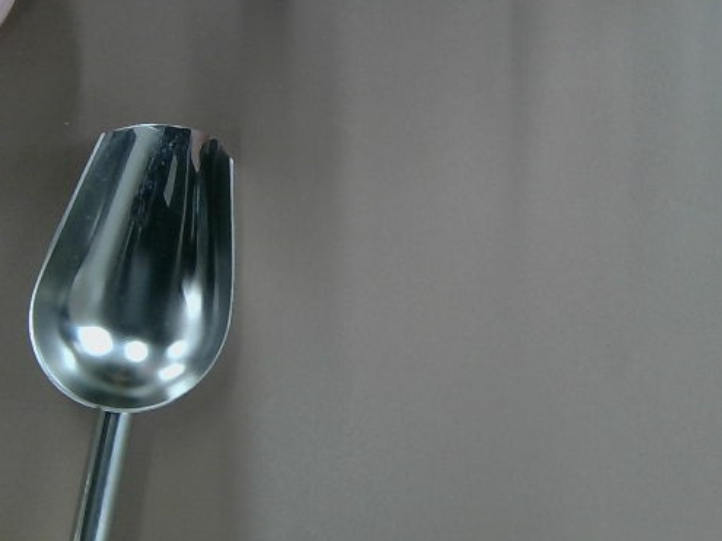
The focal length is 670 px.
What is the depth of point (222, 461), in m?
0.376
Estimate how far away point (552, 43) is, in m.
0.376
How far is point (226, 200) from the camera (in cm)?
35.9
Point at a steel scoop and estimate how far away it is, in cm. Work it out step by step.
Location: (132, 292)
Endpoints: (30, 309), (203, 375)
Size in the image = sqrt((203 - 30)^2 + (375 - 309)^2) = 185 px
True size ≈ 9.0 cm
Distance = focal length * true size / size in the image = 670 * 9.0 / 185 = 32.6 cm
